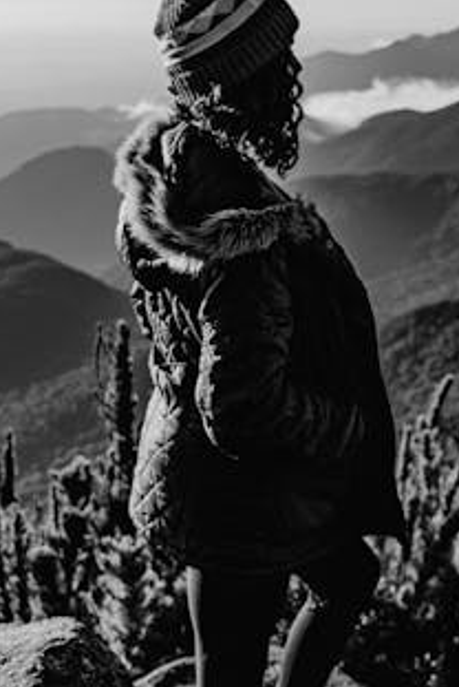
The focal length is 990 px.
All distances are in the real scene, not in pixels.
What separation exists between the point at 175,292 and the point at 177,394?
0.22 metres

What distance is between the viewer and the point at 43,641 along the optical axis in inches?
74.3

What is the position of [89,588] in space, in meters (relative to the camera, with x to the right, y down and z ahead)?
(-0.62, 1.08, 4.69)

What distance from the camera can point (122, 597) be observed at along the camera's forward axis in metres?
4.08

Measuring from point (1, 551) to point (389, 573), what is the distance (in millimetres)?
1690

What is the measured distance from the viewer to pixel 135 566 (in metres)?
4.14

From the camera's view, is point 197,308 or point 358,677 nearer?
point 197,308

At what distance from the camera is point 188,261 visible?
1.78 m

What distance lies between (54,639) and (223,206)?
0.83m

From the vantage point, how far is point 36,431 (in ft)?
236

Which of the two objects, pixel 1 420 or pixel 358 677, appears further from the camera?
pixel 1 420

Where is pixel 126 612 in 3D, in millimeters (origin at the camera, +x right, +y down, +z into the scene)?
(-388, 1030, 4069)

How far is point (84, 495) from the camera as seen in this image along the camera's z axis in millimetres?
4864

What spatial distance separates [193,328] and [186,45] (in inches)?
20.7

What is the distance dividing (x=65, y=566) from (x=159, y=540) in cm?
254

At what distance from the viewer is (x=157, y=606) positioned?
4.15m

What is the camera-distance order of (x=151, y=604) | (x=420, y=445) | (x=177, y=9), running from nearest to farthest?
(x=177, y=9) < (x=151, y=604) < (x=420, y=445)

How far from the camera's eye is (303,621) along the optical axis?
232cm

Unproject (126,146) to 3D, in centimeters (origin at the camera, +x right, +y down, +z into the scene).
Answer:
(-20, -39, 194)

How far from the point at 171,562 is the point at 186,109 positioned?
37.0 inches

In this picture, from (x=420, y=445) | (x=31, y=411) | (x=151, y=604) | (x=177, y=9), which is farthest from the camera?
(x=31, y=411)

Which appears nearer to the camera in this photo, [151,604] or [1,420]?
[151,604]

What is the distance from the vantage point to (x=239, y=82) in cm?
178
